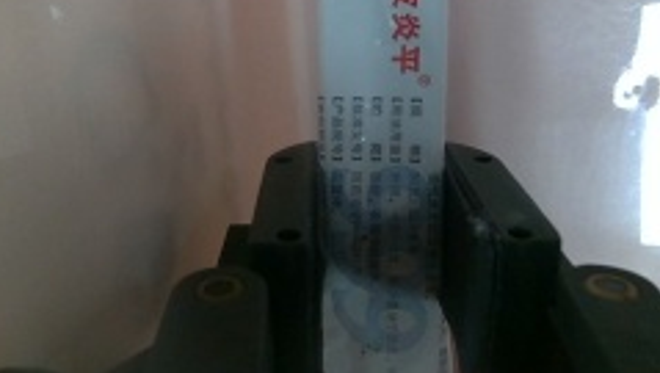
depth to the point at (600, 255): 13.7 cm
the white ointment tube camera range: 9.1 cm
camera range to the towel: can't see any towel
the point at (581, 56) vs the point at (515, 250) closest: the point at (515, 250)
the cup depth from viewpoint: not found
